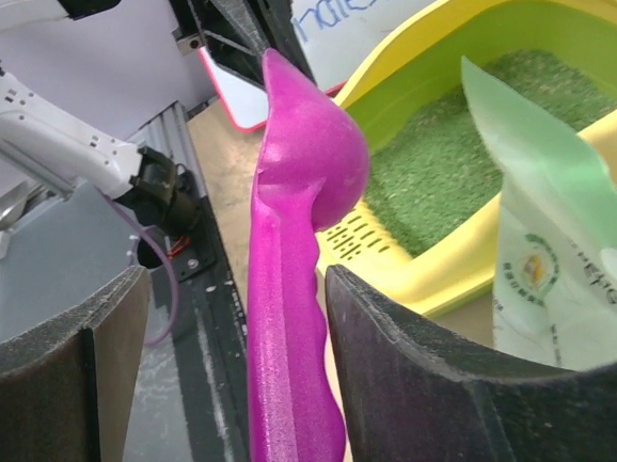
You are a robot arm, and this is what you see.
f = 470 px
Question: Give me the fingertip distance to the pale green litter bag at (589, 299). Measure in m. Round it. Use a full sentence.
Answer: The gap from the gripper tips to the pale green litter bag at (589, 299) is around 0.20 meters.

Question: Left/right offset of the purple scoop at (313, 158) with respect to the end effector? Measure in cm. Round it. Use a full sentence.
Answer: The lateral offset of the purple scoop at (313, 158) from the gripper fingertips is 3 centimeters to the right.

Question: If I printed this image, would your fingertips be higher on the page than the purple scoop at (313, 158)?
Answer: No.

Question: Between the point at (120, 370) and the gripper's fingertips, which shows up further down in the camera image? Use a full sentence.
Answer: In the camera image, the point at (120, 370) appears further down.

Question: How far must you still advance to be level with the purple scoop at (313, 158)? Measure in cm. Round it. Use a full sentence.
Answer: The gripper's remaining advance to be level with the purple scoop at (313, 158) is 4 centimeters.

